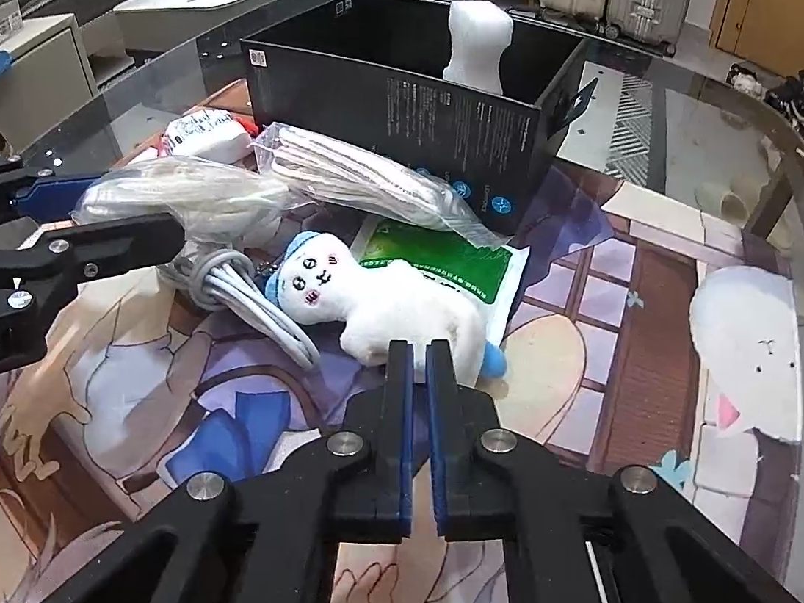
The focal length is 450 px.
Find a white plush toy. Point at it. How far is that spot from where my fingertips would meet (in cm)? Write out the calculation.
Where the fingertips would meet: pixel (420, 366), depth ≈ 12.9 cm
White plush toy: pixel (319, 283), depth ≈ 16.1 cm
Forward = object depth - fingertip depth = 16.1 - 12.9 = 3.2 cm
Right of the fingertips ≈ -3.7 cm
Down from the fingertips ≈ -2.1 cm
Straight-line distance = √(forward² + right² + down²) = √(3.2² + (-3.7)² + (-2.1)²) = 5.3 cm
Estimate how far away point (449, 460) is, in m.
0.075
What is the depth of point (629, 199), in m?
0.245
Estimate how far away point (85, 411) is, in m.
0.143
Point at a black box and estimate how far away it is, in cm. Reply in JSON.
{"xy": [351, 67], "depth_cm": 20.0}
